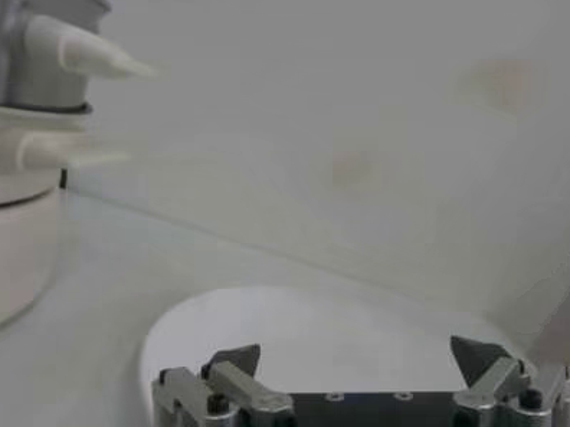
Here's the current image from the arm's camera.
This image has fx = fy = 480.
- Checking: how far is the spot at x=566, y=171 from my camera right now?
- From the lens, the spot at x=566, y=171 is about 64.9 centimeters away.
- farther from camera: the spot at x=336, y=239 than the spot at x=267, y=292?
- yes
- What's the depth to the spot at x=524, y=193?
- The distance from the camera to the spot at x=524, y=193 is 65.4 centimeters.
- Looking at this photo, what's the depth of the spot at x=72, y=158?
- The depth of the spot at x=72, y=158 is 28.6 centimeters.
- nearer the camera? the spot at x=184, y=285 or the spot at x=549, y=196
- From the camera's viewpoint, the closer of the spot at x=184, y=285 and the spot at x=549, y=196 is the spot at x=184, y=285.
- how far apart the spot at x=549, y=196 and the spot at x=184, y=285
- The Euclidean distance from the spot at x=549, y=196 to the spot at x=184, y=285 measures 52.3 centimeters.
